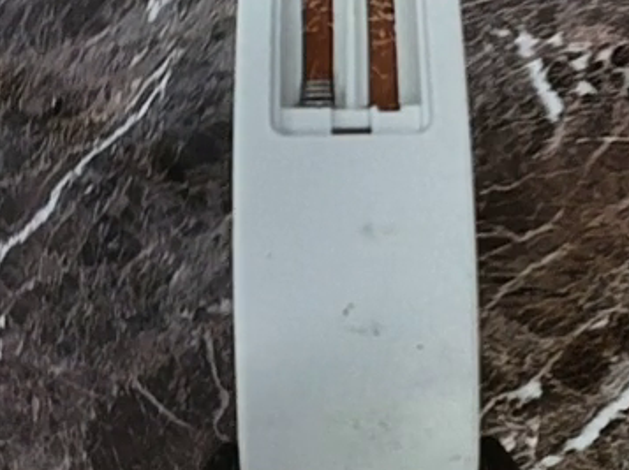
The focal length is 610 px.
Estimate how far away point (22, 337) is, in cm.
27.3
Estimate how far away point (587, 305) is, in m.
0.186
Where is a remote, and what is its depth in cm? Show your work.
Pixel: (355, 303)
Edge pixels: (233, 190), (473, 190)
Apparent size = 473 - 233 = 240 px
True size: about 3.5 cm
Depth = focal length * true size / apparent size = 610 * 3.5 / 240 = 8.9 cm
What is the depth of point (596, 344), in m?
0.181
